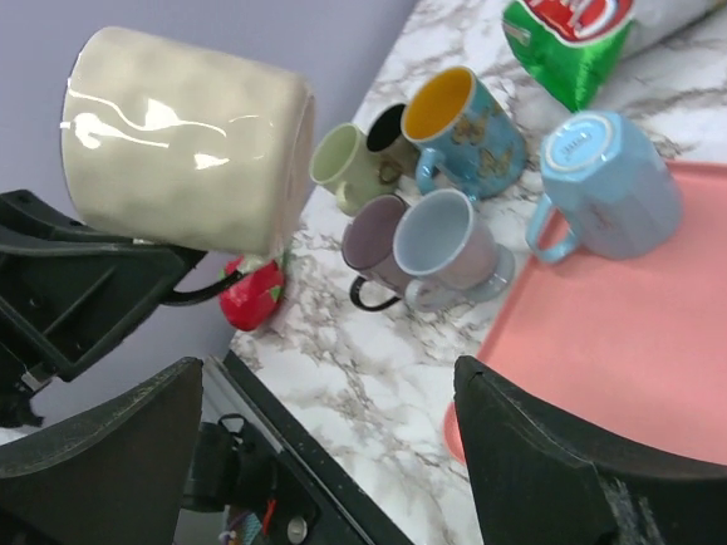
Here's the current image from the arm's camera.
1. To move the mug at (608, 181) farther from the frame's centre, would a left or right pan of the camera help?
left
2. Is a right pan the correct fix for the mug being off-centre?
yes
